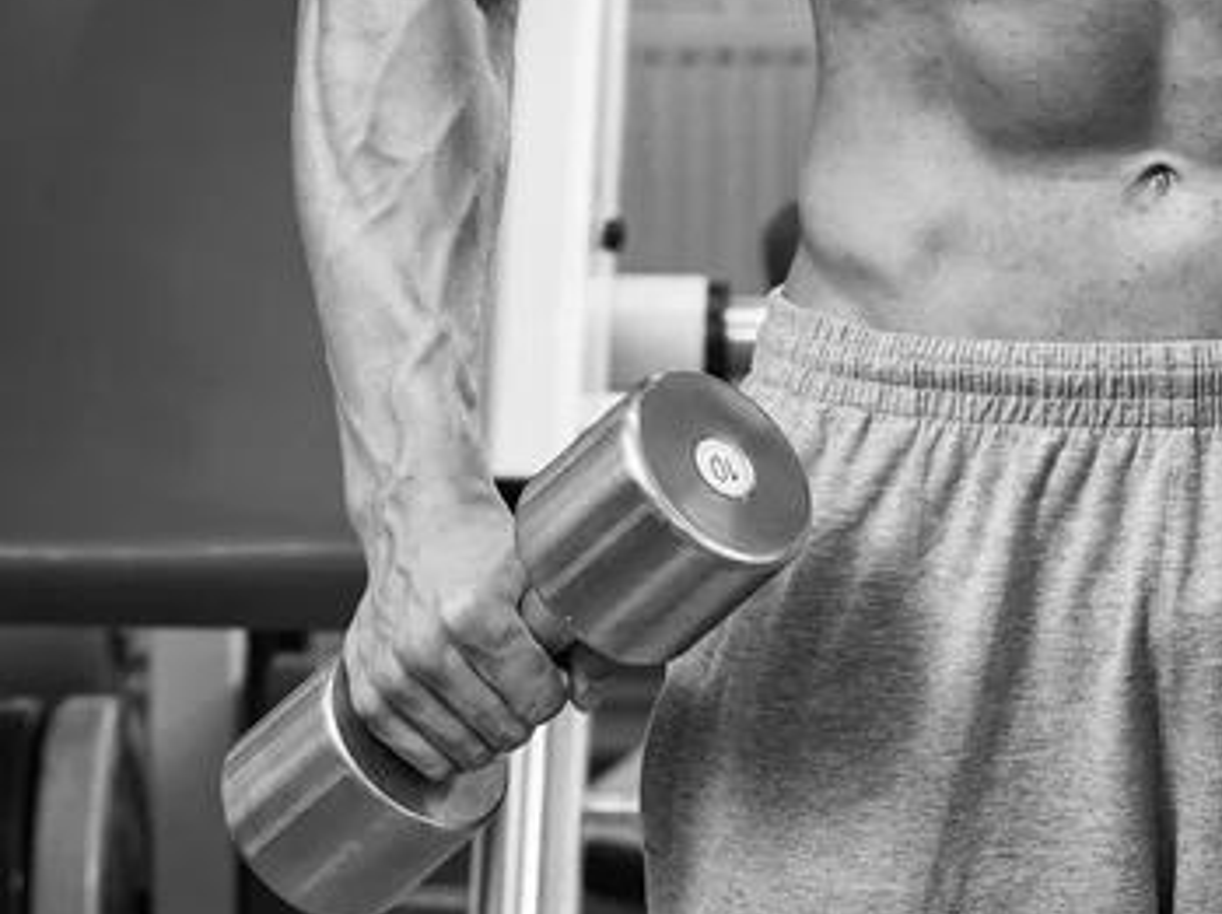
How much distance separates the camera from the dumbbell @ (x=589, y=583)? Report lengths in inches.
It's 76.9 inches away.

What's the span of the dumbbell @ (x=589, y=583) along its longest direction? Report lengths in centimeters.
My estimate is 26.5 centimeters.

